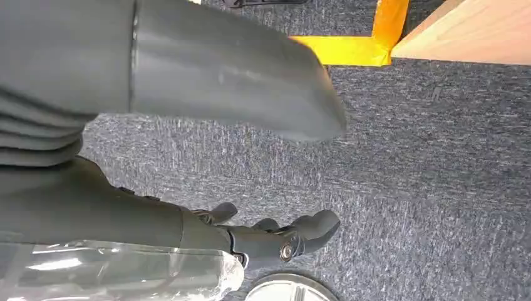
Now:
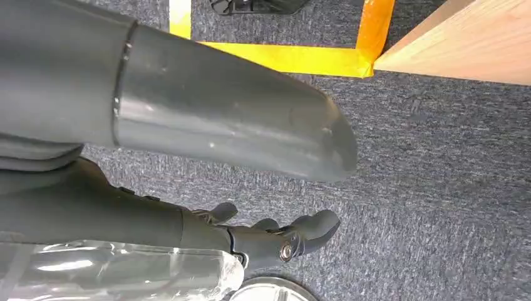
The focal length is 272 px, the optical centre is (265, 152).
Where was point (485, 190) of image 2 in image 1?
[513, 181]
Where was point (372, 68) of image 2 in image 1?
[390, 56]
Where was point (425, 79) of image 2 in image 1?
[446, 65]
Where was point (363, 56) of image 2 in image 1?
[380, 43]
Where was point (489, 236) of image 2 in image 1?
[518, 229]
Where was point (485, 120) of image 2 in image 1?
[513, 106]
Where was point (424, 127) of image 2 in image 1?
[446, 116]
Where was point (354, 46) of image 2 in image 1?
[370, 34]
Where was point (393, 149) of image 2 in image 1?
[413, 140]
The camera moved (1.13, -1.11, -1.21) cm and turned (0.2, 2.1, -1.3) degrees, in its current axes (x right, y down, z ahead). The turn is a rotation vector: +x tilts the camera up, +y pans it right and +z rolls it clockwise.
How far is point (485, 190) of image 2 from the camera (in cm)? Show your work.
Match in image 1: (513, 181)
Lens distortion: small
Corrected for the turn = (513, 181) rotated by (-0.2, -2.1, 1.3) degrees = (495, 186)
Shift in x = 495 - 485 = 10 px
Pixels from centre = 495 - 265 = 230 px
Depth = (focal length * move right - pixels from centre * move ahead) / shift = (272 * 1.13 - 230 * (-1.21)) / 10 = (307.36 - (-278.3)) / 10 = 585.66 / 10 = 58.6 cm
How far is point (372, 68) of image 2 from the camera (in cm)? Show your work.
Match in image 1: (390, 56)
Lens distortion: small
Corrected for the turn = (390, 56) rotated by (-0.2, -2.1, 1.3) degrees = (380, 61)
Shift in x = 380 - 372 = 8 px, too small to triangulate
Estimated depth: about 58.4 cm
